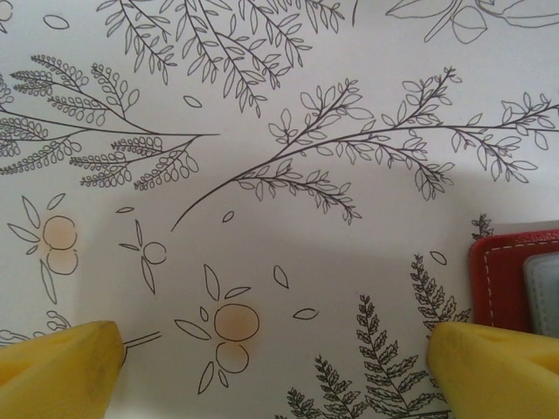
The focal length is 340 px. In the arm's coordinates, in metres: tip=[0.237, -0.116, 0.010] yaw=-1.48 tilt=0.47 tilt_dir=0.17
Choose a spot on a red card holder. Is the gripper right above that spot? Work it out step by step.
Red card holder: at (498, 257)
Going straight down, the gripper lands at: (289, 333)
Error right in the picture ≈ 0.054 m
Error up in the picture ≈ 0.021 m
Picture right, in the arm's axes = (cos(yaw), sin(yaw)) = (cos(-1.48), sin(-1.48)) = (0.091, -0.996)
Picture up, in the arm's axes = (-sin(yaw), cos(yaw)) = (0.996, 0.091)
Move = error right × picture right + error up × picture up = 0.054 × (0.091, -0.996) + 0.021 × (0.996, 0.091) = (0.026, -0.052) m
Target = tip + move = (0.237, -0.116) + (0.026, -0.052) = (0.263, -0.168) m
Length of the move = √(0.026² + (-0.052)²) = 0.058 m
Lined up (within 0.02 m)? 0.058 ≥ 0.02, so no
